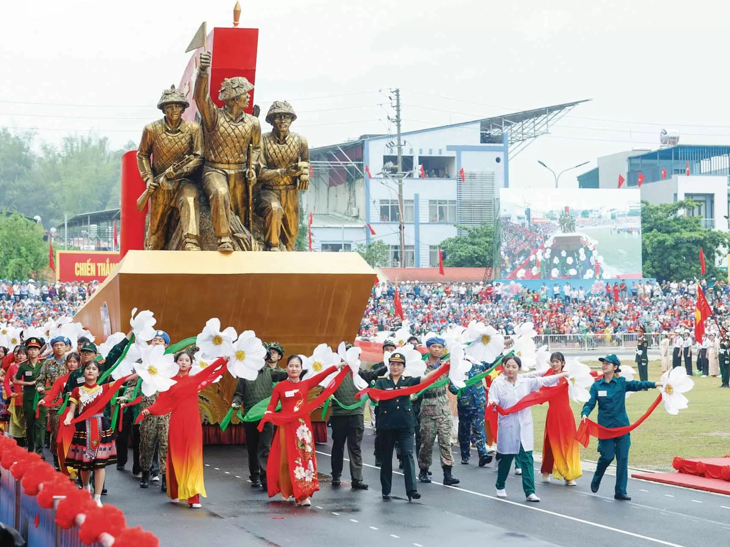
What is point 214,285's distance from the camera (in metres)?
14.0

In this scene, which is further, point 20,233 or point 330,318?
point 20,233

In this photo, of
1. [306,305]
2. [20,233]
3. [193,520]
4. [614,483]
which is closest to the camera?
[193,520]

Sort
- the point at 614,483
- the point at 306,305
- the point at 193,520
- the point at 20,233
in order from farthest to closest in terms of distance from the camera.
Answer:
the point at 20,233
the point at 306,305
the point at 614,483
the point at 193,520

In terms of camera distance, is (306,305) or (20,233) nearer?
(306,305)

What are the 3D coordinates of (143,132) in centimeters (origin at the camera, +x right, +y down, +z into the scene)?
(-319, -203, 1522)

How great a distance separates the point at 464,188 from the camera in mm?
64639

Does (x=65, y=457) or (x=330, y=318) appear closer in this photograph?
(x=65, y=457)

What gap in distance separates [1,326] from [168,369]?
9.06m

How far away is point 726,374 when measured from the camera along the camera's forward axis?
27146 mm

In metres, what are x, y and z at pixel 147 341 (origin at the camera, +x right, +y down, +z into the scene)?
(-2.39, 0.75, 11.63)

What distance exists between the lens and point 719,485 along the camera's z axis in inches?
451

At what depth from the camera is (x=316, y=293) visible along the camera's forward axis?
14428 mm

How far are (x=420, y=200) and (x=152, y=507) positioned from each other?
179ft

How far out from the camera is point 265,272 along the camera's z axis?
14.1 metres

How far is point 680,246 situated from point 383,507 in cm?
5025

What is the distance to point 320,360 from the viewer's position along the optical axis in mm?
10952

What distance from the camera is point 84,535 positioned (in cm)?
519

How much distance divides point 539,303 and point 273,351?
3373 centimetres

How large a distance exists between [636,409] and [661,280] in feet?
127

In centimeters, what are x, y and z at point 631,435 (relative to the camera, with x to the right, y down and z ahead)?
(431, 262, 1709)

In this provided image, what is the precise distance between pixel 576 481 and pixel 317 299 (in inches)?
171

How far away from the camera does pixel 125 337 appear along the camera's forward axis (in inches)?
486
